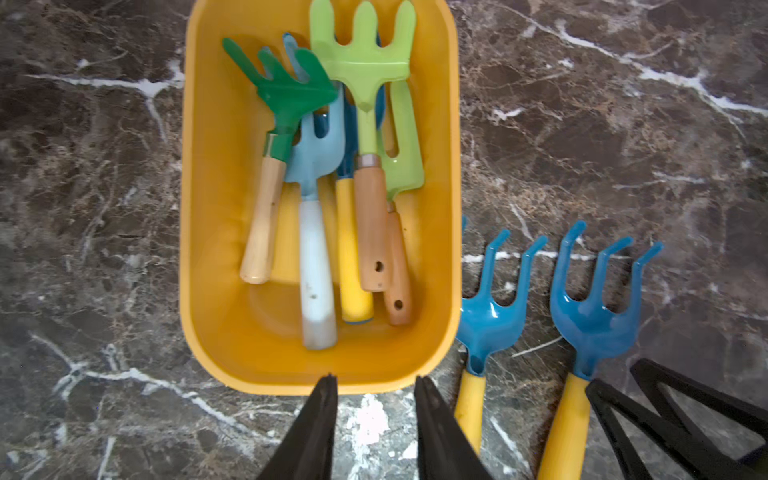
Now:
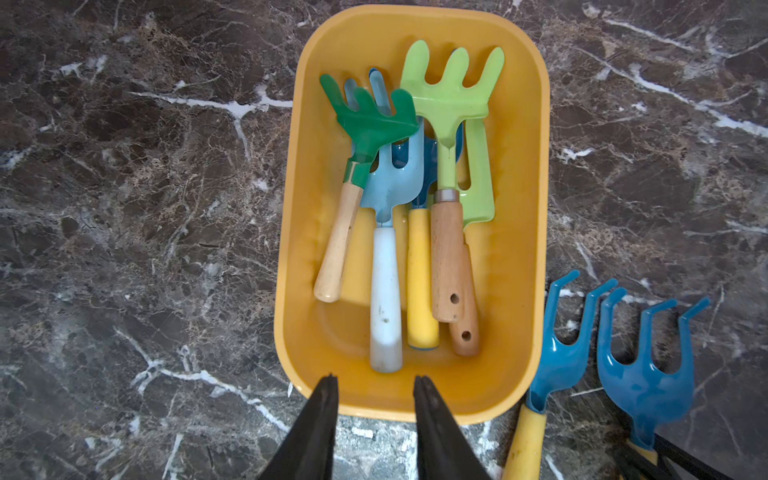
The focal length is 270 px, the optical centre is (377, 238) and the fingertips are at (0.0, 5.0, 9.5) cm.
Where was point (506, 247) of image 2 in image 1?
[434, 212]
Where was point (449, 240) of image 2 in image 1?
[371, 207]
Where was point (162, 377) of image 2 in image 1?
[87, 379]
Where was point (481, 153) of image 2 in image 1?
[407, 117]
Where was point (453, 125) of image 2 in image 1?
[373, 88]
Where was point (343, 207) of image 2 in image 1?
[263, 182]
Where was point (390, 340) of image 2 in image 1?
[320, 316]
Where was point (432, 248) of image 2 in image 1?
[356, 218]
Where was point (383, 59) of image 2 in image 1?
[296, 22]
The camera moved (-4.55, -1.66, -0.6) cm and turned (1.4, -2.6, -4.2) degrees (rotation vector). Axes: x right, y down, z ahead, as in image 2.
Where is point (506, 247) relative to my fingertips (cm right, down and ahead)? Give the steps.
Same point in image 1: (434, 212)
Lens distortion: small
Corrected for the turn = (434, 212) rotated by (-1.4, 2.6, 4.2) degrees = (448, 223)
Disparity in x = 448 - 506 = -58 px
Pixels from centre = 448 - 377 = 71 px
Depth = (focal length × move right - pixels from centre × move ahead) / disparity = (270 × (-4.55) - 71 × (-0.6)) / (-58) = (-1228.5 - (-42.6)) / (-58) = -1185.9 / (-58) = 20.4 cm
Right of the camera = (x - centre x) × depth / focal length = (506 - 377) × 20.4 / 270 = 9.7 cm
Down from the camera = (y - centre y) × depth / focal length = (247 - 238) × 20.4 / 270 = 0.7 cm
From the fingertips = (right, down, depth) - fingertips = (9.7, 0.7, 20.4) - (0.0, 5.0, 9.5) = (9.7, -4.3, 10.9) cm
Between the fingers? no
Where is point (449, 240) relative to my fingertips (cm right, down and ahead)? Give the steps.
Same point in image 1: (371, 207)
Lens distortion: small
Corrected for the turn = (371, 207) rotated by (-1.4, 2.6, 4.2) degrees = (385, 214)
Disparity in x = 385 - 449 = -64 px
Pixels from centre = 385 - 377 = 8 px
Depth = (focal length × move right - pixels from centre × move ahead) / disparity = (270 × (-4.55) - 8 × (-0.6)) / (-64) = (-1228.5 - (-4.8)) / (-64) = -1223.7 / (-64) = 19.1 cm
Right of the camera = (x - centre x) × depth / focal length = (449 - 377) × 19.1 / 270 = 5.1 cm
Down from the camera = (y - centre y) × depth / focal length = (240 - 238) × 19.1 / 270 = 0.1 cm
From the fingertips = (right, down, depth) - fingertips = (5.1, 0.1, 19.1) - (0.0, 5.0, 9.5) = (5.1, -4.9, 9.6) cm
Between the fingers? no
